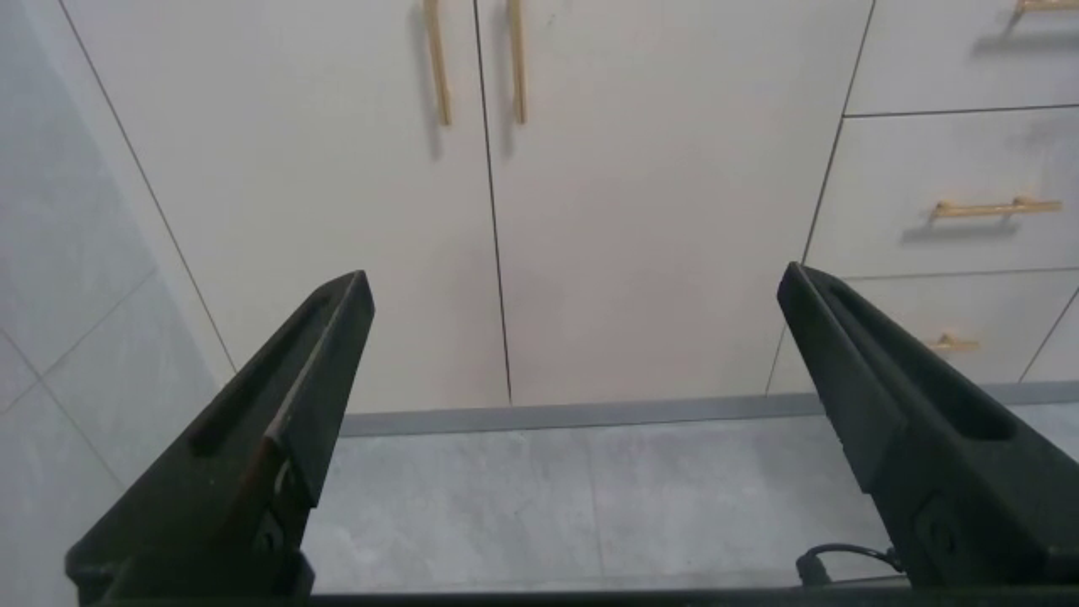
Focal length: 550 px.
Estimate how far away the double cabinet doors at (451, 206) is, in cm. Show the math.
Physical size ≈ 77.4 cm
Endpoints: (161, 206), (813, 206)
Size in the image = 813 - 161 = 652 px
Depth = focal length · physical size / size in the image = 550 · 77.4 / 652 = 65.3 cm
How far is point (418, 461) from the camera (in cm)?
91.7
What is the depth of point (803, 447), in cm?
91.6
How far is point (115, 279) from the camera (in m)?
0.596
